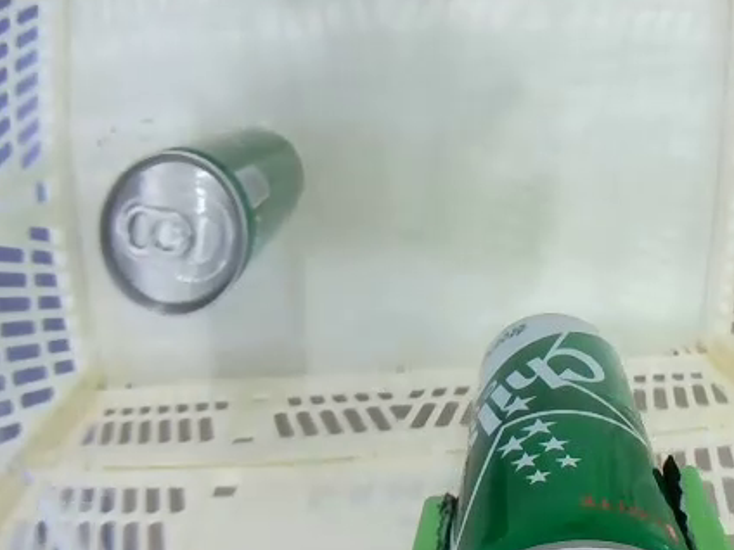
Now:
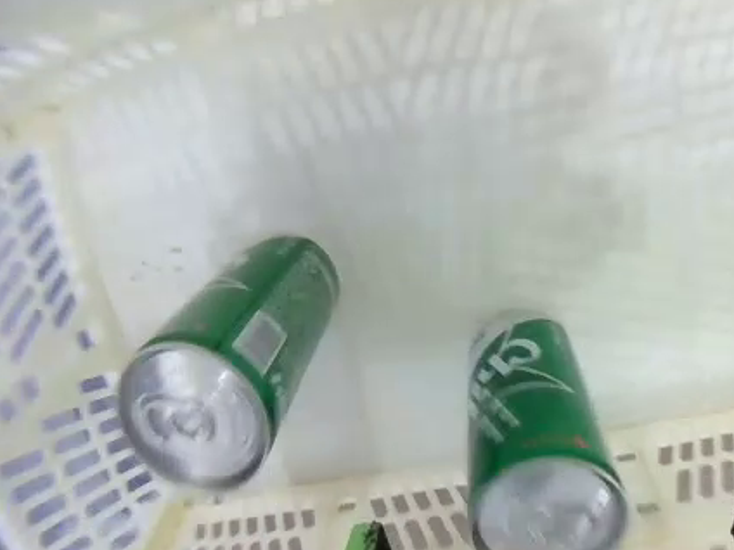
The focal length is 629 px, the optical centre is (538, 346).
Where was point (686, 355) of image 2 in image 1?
[605, 293]
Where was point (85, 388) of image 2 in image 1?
[32, 235]
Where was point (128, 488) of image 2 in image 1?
[49, 349]
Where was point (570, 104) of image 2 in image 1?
[531, 43]
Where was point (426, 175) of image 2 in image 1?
[393, 85]
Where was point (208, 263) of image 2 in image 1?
[176, 139]
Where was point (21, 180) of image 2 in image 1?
[24, 24]
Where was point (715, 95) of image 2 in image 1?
[660, 58]
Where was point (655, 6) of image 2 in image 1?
out of view
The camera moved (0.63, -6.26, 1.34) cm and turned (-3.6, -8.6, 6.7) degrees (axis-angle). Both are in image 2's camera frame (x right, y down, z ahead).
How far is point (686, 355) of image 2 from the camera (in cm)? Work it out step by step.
Match in image 1: (605, 293)
Lens distortion: small
Without the rotation = (605, 293) rotated by (3.6, 8.6, -6.7) degrees = (694, 238)
Parallax in y = 238 − 355 = -117 px
Pixels from centre = 238 − 346 = -108 px
Depth = (focal length × move down − pixels from centre × move ahead) / parallax = (629 × (-6.26) − (-108) × 1.34) / (-117) = (-3937.54 − (-144.72)) / (-117) = -3792.82 / (-117) = 32.4 cm
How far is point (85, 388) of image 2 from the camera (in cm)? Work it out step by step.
Match in image 1: (32, 235)
Lens distortion: too large to triangulate
Depth ≈ 25.3 cm
